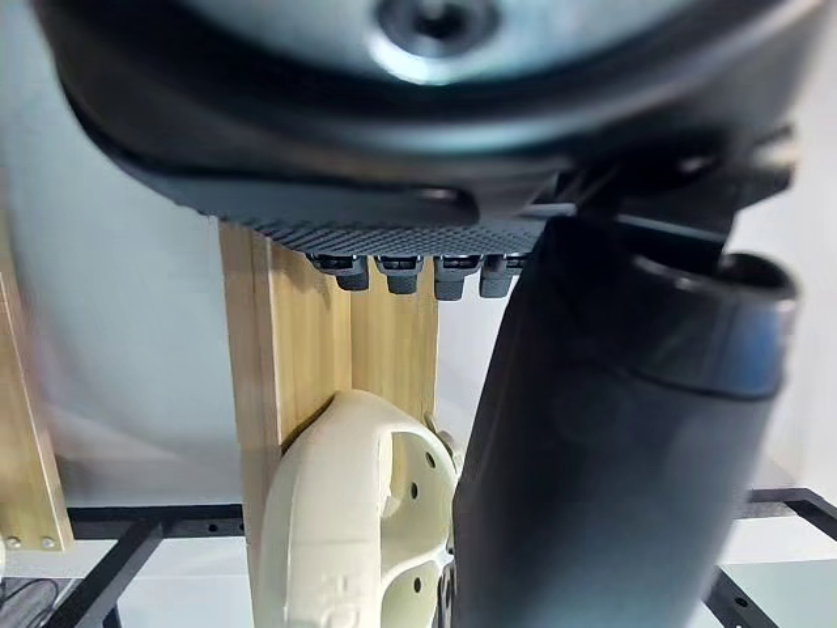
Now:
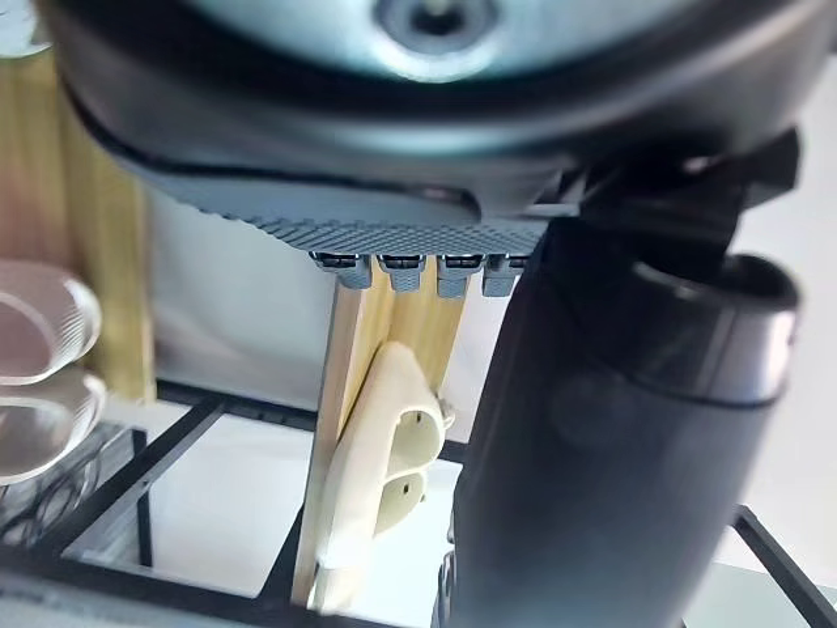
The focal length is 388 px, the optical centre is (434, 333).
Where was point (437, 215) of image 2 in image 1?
moved
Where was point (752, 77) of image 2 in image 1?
on the gripper
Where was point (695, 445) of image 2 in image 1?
moved
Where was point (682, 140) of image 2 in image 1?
on the gripper
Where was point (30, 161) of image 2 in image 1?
out of view
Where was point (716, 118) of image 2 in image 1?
on the gripper
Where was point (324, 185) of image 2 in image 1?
on the gripper
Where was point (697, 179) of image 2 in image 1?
on the gripper
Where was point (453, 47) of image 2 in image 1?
moved
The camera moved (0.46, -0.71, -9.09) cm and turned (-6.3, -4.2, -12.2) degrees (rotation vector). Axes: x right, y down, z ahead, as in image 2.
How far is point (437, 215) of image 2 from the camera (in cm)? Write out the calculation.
In image 1: it moved, so can't triangulate
Depth by eye: about 6.3 cm
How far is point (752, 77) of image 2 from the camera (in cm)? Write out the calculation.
In image 1: it moves with the camera, so can't triangulate
Depth by eye: about 3.9 cm
